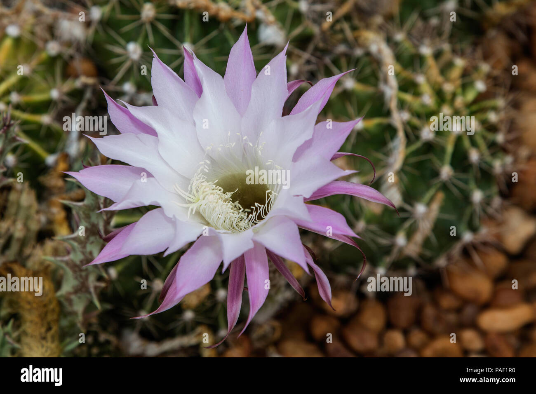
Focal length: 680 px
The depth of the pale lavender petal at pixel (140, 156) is 21 cm.
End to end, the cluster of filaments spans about 3 cm.
